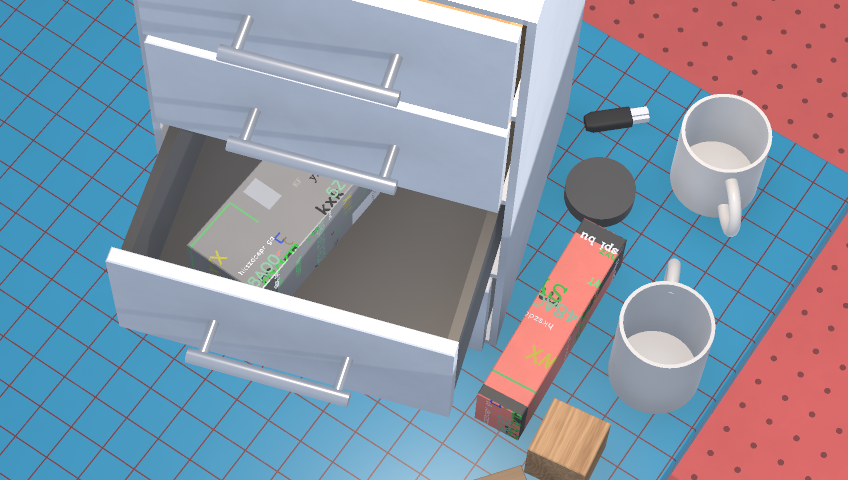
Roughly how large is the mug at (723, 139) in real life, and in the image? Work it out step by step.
True span ~ 10.4 cm
Opposite edges: (700, 214), (738, 96)
Span in the image = sqrt((738 - 700)**2 + (214 - 96)**2) = 124 px
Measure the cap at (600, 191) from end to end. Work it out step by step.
True span ~ 5.9 cm
Opposite edges: (565, 183), (634, 199)
Span in the image = sqrt((634 - 565)**2 + (199 - 183)**2) = 71 px
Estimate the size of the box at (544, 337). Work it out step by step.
True span ~ 18.5 cm
Opposite edges: (492, 426), (608, 230)
Span in the image = sqrt((608 - 492)**2 + (426 - 230)**2) = 228 px
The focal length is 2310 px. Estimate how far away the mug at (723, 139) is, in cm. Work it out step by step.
Distance from the camera = focal length * true span / span in the image = 2310 * 10.4 / 124 = 193.7 cm
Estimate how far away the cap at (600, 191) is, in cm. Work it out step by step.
Distance from the camera = focal length * true span / span in the image = 2310 * 5.9 / 71 = 192.0 cm
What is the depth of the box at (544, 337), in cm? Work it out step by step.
Distance from the camera = focal length * true span / span in the image = 2310 * 18.5 / 228 = 187.4 cm
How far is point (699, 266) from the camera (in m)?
1.90
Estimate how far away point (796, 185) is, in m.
1.94
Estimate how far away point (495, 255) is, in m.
1.76
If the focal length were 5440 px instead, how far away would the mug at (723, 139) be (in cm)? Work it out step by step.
Distance from the camera = focal length * true span / span in the image = 5440 * 10.4 / 124 = 456.3 cm
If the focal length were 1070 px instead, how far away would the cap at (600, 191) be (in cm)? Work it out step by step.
Distance from the camera = focal length * true span / span in the image = 1070 * 5.9 / 71 = 88.9 cm
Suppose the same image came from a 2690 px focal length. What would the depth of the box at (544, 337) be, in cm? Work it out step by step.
Distance from the camera = focal length * true span / span in the image = 2690 * 18.5 / 228 = 218.3 cm
